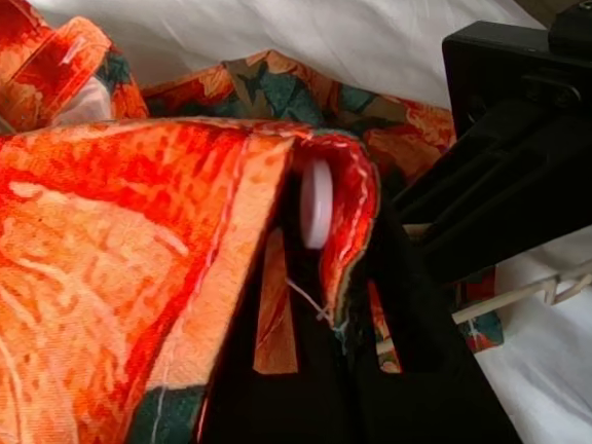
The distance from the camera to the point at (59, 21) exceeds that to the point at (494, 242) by 247mm.
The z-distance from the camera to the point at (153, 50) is 432mm.
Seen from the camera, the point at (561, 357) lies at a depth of 383mm.
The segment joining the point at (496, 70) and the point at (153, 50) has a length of 275mm.
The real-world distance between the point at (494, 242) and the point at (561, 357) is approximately 233mm.
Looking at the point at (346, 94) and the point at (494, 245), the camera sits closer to the point at (494, 245).
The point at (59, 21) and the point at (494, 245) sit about 353mm from each other.
